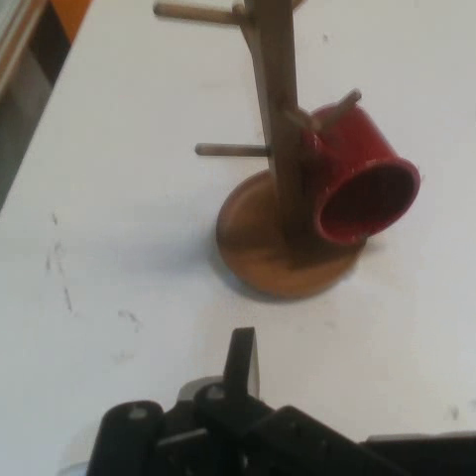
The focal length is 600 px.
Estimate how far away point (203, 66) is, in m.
0.73
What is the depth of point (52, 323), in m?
0.57
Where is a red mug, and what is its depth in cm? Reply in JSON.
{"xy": [363, 185], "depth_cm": 56.6}
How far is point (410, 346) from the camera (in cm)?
53.5
